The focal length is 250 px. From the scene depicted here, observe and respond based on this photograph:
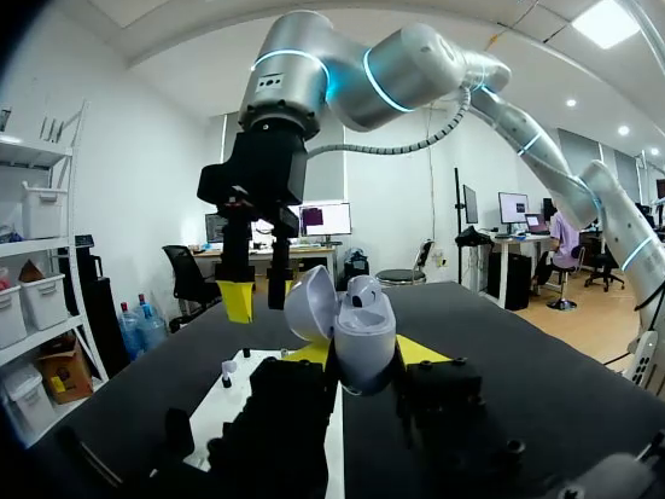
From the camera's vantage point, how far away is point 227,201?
8.99 inches

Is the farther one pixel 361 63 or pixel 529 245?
pixel 529 245

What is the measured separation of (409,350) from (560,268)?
8.050 feet

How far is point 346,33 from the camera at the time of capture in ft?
4.872

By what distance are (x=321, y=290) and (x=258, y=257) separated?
2.288 m

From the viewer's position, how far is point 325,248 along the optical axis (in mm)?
2319

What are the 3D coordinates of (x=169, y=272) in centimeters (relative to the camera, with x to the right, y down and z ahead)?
(-170.4, 24.6, 224.7)

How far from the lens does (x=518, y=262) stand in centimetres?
184.5

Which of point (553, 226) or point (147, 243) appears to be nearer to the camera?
point (553, 226)

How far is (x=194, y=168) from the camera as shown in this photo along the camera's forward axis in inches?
106.07

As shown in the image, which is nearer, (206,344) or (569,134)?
(206,344)

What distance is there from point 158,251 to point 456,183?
3.032m

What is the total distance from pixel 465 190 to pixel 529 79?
5.037 ft

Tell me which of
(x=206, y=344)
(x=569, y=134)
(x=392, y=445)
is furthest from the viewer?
(x=569, y=134)

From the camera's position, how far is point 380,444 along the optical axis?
0.566 feet

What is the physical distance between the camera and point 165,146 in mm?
2136

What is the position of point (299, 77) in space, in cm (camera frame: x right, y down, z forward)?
(-3.9, -17.6, 21.9)

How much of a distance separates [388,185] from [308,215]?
3.159ft

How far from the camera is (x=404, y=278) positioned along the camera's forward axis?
1624 mm

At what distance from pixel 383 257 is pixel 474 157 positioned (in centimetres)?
161.3

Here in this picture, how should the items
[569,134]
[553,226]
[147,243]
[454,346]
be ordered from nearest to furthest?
1. [454,346]
2. [553,226]
3. [147,243]
4. [569,134]

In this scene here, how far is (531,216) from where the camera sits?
2016mm

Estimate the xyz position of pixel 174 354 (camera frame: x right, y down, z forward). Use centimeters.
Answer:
(-26.7, 17.3, 33.7)
